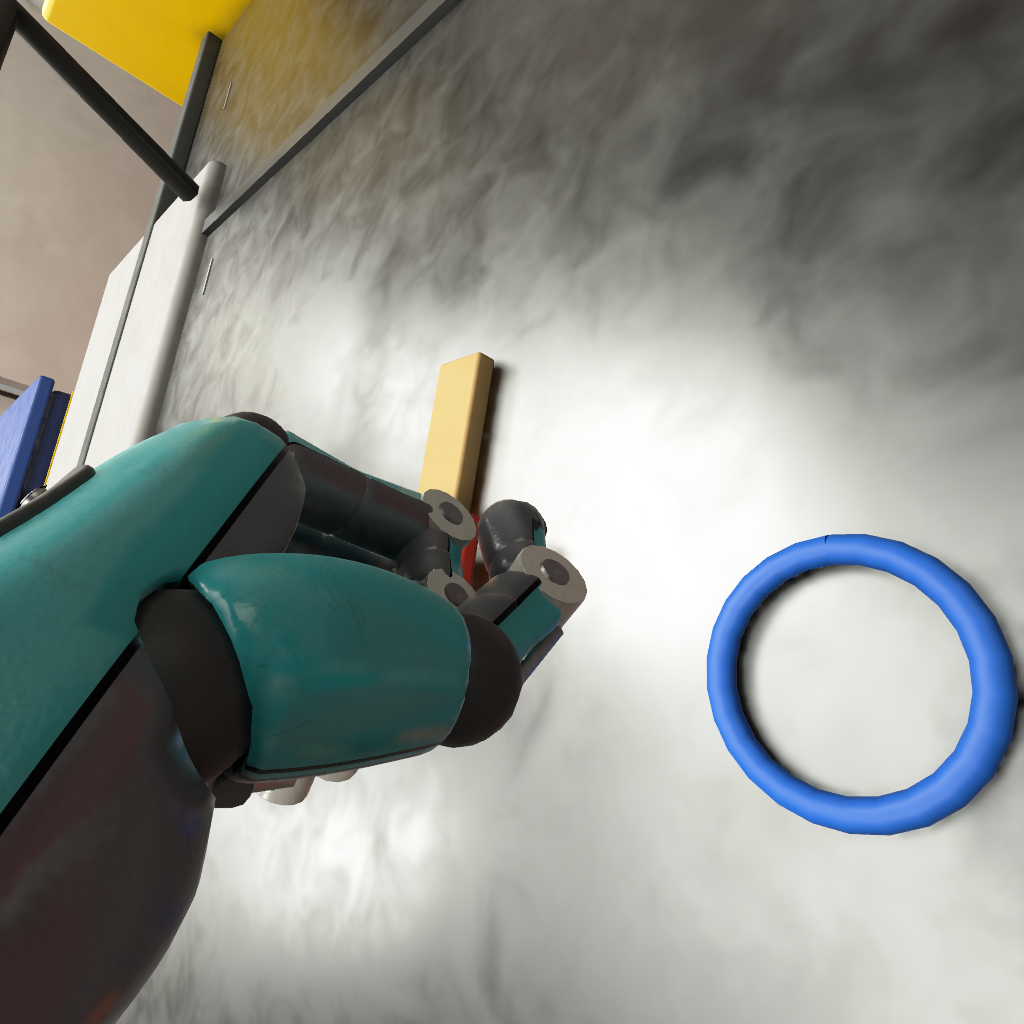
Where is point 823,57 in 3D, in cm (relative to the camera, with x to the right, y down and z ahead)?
(17.6, -25.7, 38.6)

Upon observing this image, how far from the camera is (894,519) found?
297 mm

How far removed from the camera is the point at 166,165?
1178 mm

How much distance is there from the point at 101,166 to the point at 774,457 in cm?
634.2

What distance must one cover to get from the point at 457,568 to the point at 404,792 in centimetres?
43.2

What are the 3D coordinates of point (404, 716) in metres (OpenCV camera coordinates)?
(-0.010, 0.019, 0.063)

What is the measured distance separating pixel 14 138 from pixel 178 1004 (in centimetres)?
606.1

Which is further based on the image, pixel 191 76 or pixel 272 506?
pixel 191 76

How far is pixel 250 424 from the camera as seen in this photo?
8.2 cm

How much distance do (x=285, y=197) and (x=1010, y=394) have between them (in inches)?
39.30

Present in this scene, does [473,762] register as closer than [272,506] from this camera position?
No

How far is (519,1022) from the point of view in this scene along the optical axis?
0.367 m

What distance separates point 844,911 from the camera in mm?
273

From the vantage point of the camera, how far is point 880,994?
0.846 feet

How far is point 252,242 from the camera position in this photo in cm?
106.8

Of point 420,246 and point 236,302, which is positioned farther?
point 236,302

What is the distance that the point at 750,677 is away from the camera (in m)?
0.325

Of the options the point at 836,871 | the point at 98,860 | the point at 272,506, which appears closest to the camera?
the point at 98,860

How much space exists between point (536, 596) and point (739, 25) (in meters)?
0.498

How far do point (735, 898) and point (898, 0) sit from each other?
18.05 inches

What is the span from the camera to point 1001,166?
0.993 feet

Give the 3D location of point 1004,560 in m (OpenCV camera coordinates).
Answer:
(0.191, 0.019, 0.265)

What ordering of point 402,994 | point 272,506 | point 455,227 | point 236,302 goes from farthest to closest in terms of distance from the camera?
1. point 236,302
2. point 455,227
3. point 402,994
4. point 272,506
